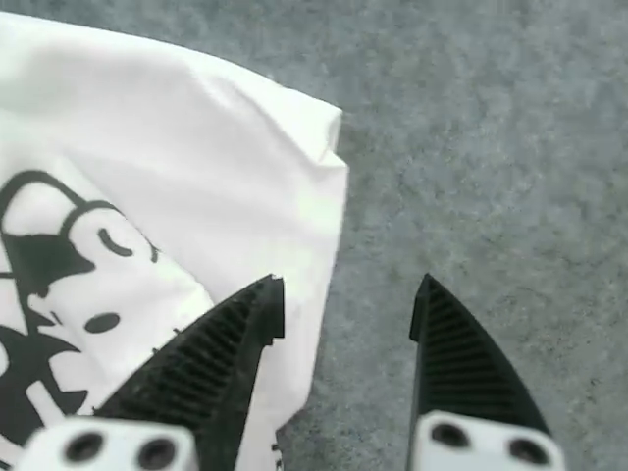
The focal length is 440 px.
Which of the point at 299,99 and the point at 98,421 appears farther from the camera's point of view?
the point at 299,99

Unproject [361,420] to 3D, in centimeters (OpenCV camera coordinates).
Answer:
(2.2, 7.8, 18.3)

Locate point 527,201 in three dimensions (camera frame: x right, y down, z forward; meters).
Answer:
(0.078, -0.010, 0.160)

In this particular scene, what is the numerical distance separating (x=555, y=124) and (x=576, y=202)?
30mm

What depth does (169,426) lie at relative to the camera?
7.8 cm

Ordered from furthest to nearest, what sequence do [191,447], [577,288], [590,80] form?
[577,288], [590,80], [191,447]

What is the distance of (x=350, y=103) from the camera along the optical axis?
5.71 inches

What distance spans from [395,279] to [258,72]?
87mm

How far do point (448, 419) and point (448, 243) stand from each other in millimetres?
93

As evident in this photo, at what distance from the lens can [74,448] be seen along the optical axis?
72mm

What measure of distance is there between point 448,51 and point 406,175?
0.135 feet

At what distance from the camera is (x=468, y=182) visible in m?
0.16

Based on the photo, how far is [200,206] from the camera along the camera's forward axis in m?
0.14

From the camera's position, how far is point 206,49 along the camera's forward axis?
137mm

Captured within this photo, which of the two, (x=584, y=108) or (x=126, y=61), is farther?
(x=584, y=108)

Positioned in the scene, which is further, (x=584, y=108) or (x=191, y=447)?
(x=584, y=108)

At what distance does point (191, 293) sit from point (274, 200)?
0.132 feet

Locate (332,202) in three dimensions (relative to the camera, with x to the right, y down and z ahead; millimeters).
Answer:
(8, -9, 149)

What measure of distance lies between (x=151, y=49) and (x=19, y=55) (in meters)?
0.04

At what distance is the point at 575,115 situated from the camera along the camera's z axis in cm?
15.2

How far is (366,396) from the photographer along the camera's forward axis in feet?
0.59

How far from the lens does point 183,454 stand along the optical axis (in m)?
0.07

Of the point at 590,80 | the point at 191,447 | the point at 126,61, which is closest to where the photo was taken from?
the point at 191,447
